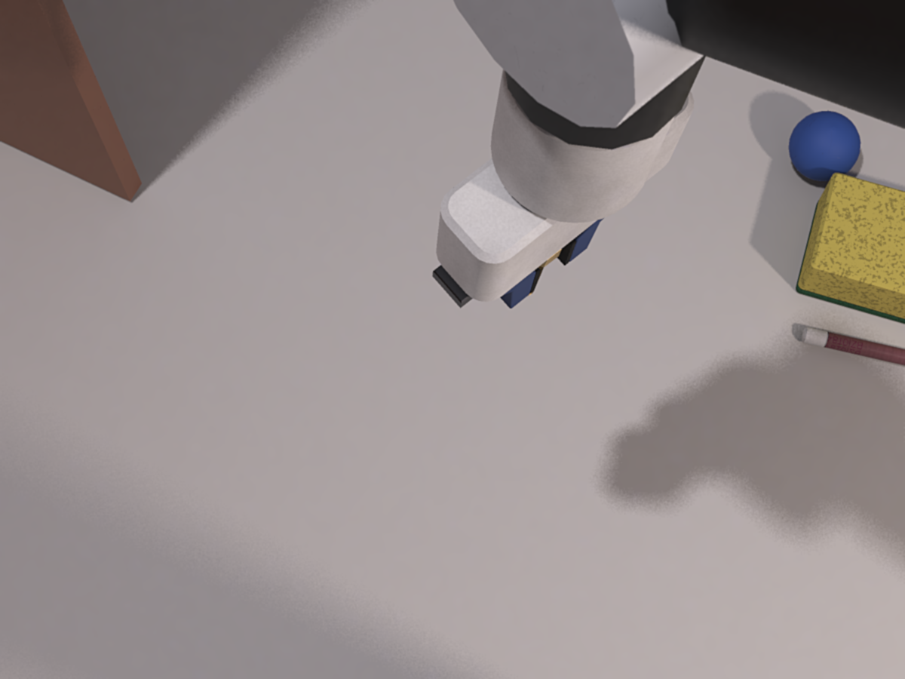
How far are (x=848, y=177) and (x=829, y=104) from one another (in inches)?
3.33

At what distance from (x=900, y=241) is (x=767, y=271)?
0.262ft

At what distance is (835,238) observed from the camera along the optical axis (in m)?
0.806

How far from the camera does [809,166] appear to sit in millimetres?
839

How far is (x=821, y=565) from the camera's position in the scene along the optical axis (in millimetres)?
778

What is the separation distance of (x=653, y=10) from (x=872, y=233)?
0.571m

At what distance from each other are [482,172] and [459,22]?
506 mm

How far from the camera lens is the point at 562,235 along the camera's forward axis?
44.3 centimetres

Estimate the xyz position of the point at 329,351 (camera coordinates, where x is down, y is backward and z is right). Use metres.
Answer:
(0.007, -0.822, -0.073)

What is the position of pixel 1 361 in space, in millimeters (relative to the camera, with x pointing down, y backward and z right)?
(13, -818, -267)

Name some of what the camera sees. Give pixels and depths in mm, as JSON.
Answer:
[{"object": "ball", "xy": [824, 145], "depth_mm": 829}]

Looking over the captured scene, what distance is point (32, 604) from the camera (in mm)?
767

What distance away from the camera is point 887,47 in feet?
0.767

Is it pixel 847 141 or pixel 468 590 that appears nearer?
pixel 468 590

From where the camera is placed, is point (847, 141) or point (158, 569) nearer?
point (158, 569)

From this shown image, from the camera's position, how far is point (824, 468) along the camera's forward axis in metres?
0.798

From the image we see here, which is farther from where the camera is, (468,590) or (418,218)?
(418,218)

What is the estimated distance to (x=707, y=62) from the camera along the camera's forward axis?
2.938ft
